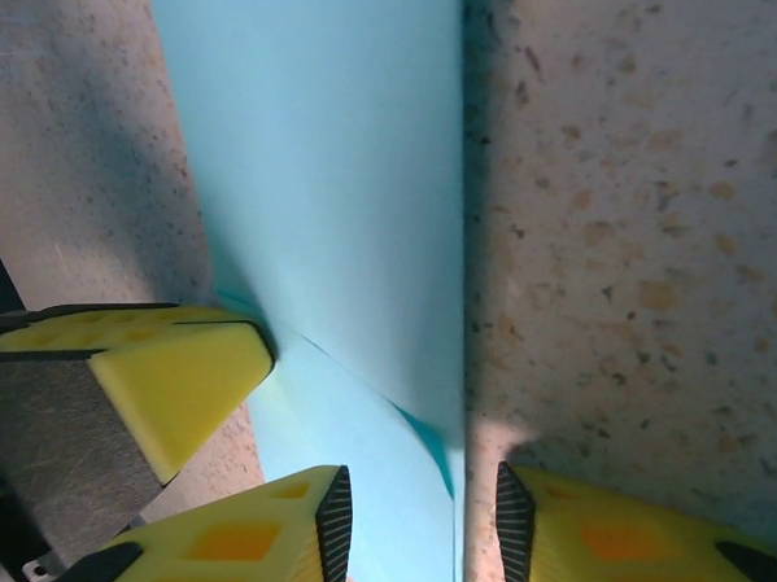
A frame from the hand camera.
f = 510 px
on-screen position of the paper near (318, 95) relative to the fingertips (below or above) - Above.
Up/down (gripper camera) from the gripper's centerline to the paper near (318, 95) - Up.
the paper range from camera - 0.09 m.
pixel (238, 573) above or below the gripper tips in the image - Below.
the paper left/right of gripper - Left.
